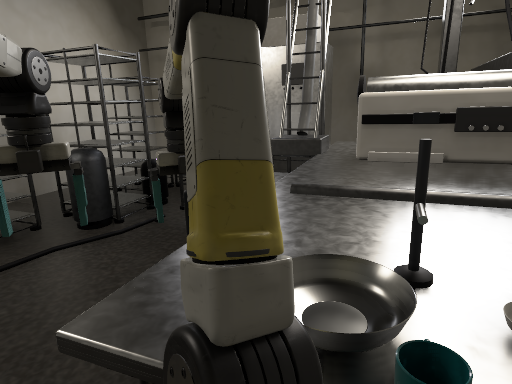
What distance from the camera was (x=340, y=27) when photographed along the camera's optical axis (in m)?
5.763

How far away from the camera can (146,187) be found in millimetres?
4747

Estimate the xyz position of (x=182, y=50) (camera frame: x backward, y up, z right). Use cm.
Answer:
(-36.9, 15.5, -8.1)

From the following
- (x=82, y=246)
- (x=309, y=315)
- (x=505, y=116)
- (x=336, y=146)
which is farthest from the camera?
(x=336, y=146)

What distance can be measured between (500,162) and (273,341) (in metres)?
2.814

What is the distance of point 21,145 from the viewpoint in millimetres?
547

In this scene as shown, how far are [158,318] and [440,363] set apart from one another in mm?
575

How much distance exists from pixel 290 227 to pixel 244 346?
1.055 metres

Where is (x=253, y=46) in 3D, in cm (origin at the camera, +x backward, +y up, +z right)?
(-34.6, 15.0, -0.3)

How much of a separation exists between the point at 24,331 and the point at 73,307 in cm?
31.2

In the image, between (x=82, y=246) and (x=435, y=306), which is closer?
(x=435, y=306)

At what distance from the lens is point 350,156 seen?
3.065 m

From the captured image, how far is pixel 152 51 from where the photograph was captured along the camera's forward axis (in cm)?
784.6

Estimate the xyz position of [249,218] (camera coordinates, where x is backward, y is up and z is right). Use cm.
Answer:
(-30.6, -2.4, -0.6)

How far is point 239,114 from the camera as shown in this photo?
325mm

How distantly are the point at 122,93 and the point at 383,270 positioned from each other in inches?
297.46

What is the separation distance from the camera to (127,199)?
445.5 centimetres

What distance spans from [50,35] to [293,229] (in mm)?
6313

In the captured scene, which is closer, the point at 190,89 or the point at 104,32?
the point at 190,89

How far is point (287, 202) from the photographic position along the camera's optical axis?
167.8cm

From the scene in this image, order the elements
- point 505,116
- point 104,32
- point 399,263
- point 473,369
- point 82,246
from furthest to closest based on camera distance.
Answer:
1. point 104,32
2. point 82,246
3. point 505,116
4. point 399,263
5. point 473,369

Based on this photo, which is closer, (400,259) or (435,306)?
(435,306)

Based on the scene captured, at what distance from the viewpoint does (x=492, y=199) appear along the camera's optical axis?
4.955 ft
